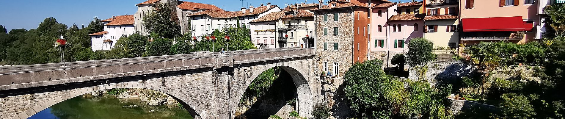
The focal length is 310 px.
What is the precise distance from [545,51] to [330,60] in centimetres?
1516

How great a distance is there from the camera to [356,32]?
26469 mm

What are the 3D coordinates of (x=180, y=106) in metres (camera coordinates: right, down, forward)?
(-12.78, 5.86, 39.09)

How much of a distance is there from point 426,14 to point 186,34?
1742 inches

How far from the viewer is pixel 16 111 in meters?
13.2

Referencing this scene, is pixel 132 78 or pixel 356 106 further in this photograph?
pixel 356 106

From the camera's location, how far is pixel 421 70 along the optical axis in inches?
968

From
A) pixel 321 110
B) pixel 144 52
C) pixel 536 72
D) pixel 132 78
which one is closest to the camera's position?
pixel 132 78

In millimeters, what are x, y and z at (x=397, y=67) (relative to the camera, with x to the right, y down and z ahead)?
(10916, 777, 29500)

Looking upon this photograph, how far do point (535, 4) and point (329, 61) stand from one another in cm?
1608

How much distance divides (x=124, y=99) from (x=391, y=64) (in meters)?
36.8

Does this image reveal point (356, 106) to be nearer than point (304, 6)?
Yes

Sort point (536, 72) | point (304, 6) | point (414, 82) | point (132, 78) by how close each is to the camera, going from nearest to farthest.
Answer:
point (132, 78)
point (536, 72)
point (414, 82)
point (304, 6)

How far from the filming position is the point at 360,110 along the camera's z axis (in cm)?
2598

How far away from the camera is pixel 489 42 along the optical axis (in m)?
21.8

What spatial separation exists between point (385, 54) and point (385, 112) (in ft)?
27.6

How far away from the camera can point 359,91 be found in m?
24.5

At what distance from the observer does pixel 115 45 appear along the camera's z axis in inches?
2191

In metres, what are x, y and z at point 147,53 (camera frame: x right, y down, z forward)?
(-23.40, -0.95, 53.78)

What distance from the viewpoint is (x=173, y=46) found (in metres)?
52.6

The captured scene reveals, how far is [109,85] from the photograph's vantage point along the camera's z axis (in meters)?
15.3

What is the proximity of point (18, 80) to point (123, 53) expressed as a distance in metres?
42.0
